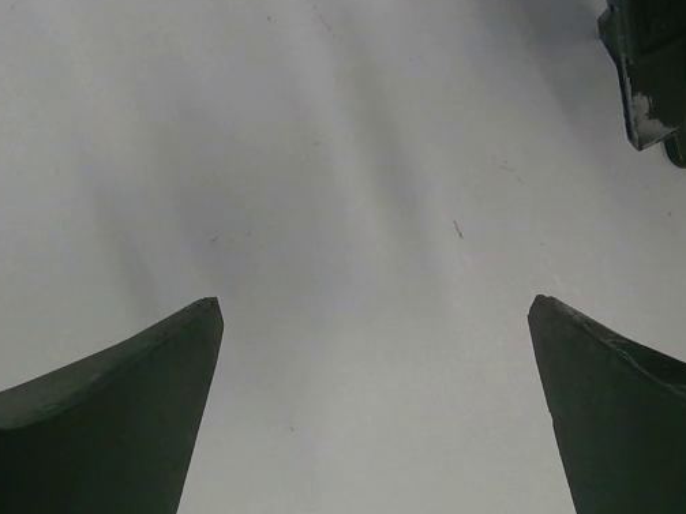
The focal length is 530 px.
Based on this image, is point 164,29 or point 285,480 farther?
point 285,480

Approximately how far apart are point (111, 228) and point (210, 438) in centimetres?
11.1

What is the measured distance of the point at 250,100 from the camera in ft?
0.83

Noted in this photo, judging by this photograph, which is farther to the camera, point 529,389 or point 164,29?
point 529,389

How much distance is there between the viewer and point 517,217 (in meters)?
0.27

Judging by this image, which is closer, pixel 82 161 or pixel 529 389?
pixel 82 161

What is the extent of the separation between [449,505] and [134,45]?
274mm

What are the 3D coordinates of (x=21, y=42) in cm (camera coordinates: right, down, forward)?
(-14.4, -9.6, 24.4)

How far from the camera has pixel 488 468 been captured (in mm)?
277

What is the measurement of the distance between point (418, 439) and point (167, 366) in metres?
0.19

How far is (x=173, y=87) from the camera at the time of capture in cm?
24.9

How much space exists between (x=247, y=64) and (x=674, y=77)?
182 millimetres

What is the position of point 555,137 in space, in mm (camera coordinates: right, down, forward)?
(108, -61, 262)

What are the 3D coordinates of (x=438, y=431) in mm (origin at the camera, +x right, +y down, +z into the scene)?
(49, 89, 274)

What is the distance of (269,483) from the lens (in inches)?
10.67

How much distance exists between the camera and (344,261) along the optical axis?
26.2 cm

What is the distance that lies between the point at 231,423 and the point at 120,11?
0.20 meters

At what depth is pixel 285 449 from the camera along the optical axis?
10.62 inches

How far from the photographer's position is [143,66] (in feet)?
0.81

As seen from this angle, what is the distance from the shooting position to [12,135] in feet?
0.81

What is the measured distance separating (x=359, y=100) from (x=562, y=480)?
0.740ft
